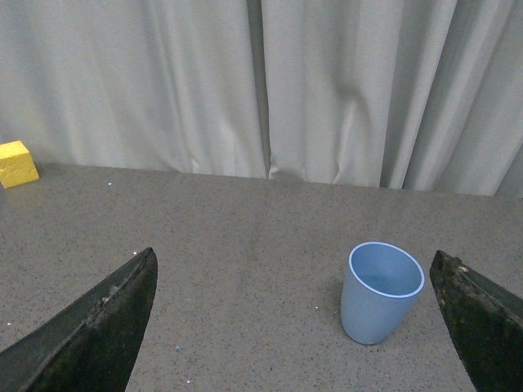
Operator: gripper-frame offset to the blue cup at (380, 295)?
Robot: right by 10.5cm, down by 16.8cm and forward by 14.6cm
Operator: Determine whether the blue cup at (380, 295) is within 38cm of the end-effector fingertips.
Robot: yes
